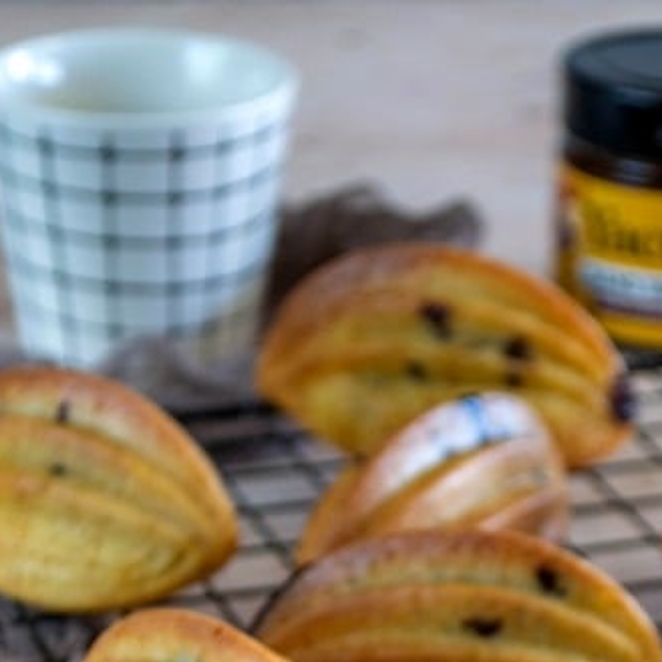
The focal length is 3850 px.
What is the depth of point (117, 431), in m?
0.80
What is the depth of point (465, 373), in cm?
86.9
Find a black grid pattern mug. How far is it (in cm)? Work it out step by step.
Location: (137, 186)
Endpoints: (105, 359), (145, 29)
Apparent span = sqrt((145 - 105)**2 + (359 - 29)**2) = 332 px
True span ~ 7.9 cm
Depth = focal length * true span / apparent span = 3850 * 7.9 / 332 = 91.6 cm
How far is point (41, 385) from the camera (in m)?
0.81
